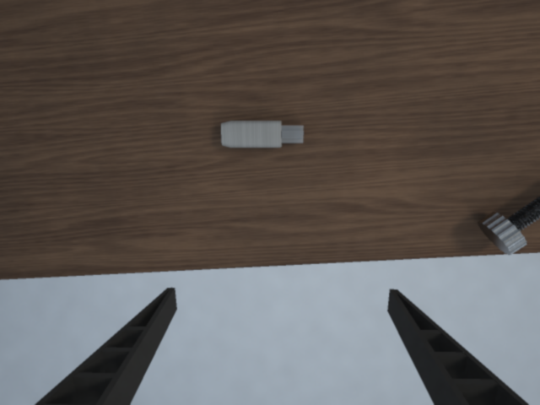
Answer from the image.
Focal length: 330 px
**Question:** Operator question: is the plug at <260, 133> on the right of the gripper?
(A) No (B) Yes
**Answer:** A

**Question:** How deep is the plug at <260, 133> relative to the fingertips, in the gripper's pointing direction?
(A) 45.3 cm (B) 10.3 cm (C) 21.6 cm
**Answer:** B

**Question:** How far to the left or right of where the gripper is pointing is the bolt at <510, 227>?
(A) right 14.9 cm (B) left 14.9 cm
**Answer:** A

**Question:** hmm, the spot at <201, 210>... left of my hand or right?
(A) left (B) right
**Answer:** A

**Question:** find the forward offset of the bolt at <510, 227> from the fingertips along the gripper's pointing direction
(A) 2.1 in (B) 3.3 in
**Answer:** B

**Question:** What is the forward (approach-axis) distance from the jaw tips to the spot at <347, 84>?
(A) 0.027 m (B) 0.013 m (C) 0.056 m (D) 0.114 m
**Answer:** D

